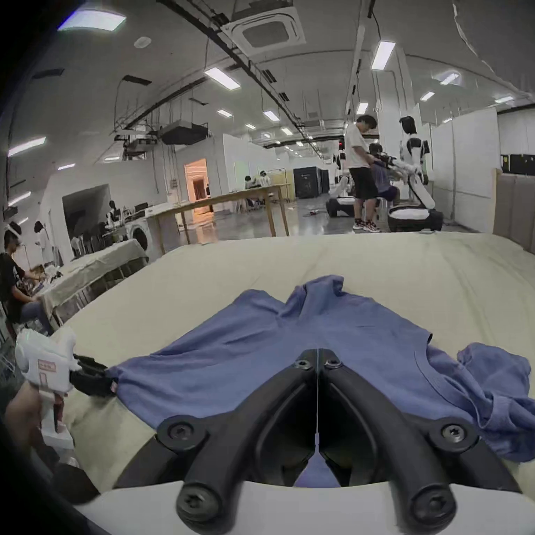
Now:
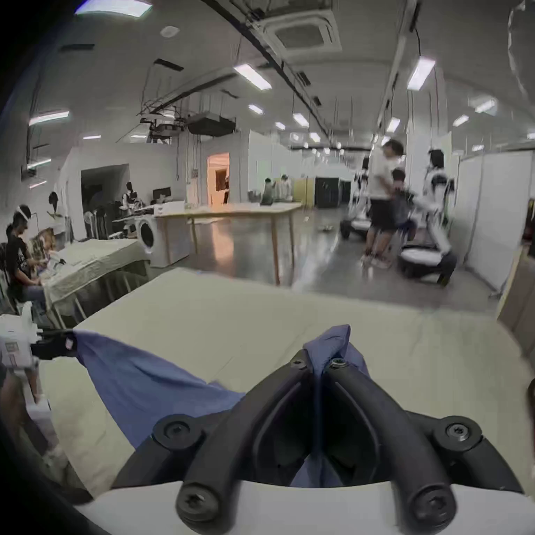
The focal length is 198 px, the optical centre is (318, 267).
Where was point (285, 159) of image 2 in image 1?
[261, 157]
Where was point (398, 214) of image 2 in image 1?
[380, 183]
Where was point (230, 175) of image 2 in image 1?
[209, 180]
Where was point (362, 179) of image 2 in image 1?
[340, 159]
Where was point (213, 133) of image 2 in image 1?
[187, 142]
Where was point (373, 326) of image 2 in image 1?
[384, 243]
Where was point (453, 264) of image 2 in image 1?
[441, 218]
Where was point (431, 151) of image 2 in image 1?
[402, 119]
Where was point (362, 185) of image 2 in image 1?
[341, 164]
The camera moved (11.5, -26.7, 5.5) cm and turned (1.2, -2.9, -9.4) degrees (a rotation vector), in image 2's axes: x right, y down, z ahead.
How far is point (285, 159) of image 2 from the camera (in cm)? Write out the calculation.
In image 1: (261, 157)
Lens distortion: too large to triangulate
Estimated depth ≈ 746.7 cm
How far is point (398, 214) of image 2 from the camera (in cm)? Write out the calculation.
In image 1: (380, 183)
Lens distortion: too large to triangulate
Estimated depth ≈ 240.9 cm
